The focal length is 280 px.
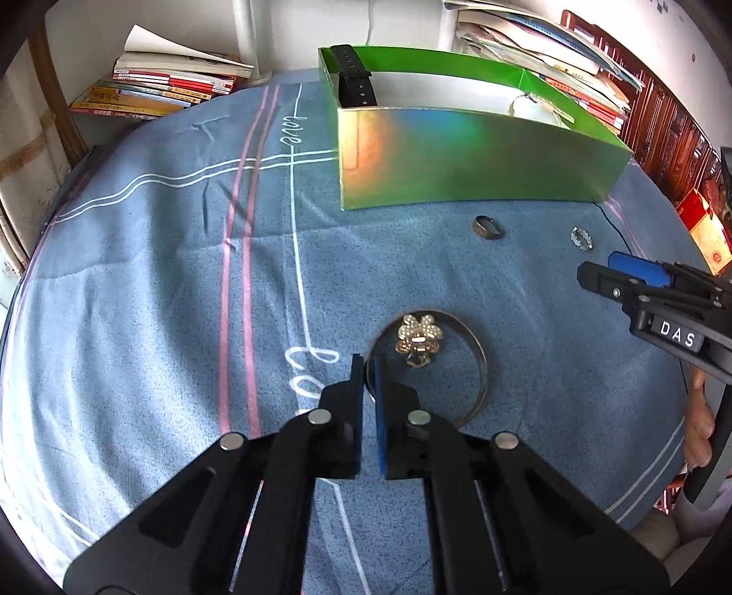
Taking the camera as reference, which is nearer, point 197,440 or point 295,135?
point 197,440

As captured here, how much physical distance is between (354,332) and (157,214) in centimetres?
18.7

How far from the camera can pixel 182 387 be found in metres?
0.118

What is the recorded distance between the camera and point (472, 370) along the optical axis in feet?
0.428

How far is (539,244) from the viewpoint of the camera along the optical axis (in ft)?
0.569

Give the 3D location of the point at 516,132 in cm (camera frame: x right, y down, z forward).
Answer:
(9.4, -10.2, 13.5)

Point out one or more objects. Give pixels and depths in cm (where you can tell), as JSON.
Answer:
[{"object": "dark band ring", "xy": [488, 227]}, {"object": "pearl flower brooch", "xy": [419, 341], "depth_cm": 12.7}, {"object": "thin metal bangle", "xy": [481, 366]}, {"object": "chain ring", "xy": [582, 238]}]

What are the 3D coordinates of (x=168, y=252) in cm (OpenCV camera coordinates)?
(-13.6, -3.0, 15.8)

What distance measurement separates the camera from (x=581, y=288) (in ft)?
0.512

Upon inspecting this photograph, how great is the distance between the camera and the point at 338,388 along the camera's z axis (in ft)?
0.311

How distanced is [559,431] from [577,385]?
0.030 m

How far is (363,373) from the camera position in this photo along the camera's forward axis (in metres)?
0.107

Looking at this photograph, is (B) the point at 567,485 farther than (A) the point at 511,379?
No

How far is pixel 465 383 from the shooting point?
0.417 ft

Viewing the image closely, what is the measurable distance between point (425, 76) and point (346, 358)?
32.6cm

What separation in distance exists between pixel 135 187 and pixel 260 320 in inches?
8.73

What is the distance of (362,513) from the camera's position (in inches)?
3.74

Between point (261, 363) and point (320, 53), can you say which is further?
point (320, 53)
